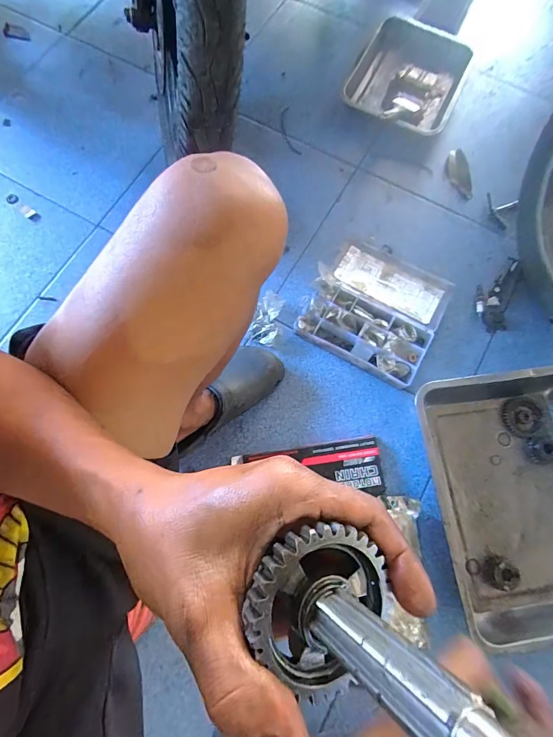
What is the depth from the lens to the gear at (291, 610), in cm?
15.1
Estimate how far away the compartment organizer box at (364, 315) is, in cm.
71.4
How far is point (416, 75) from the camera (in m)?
0.853
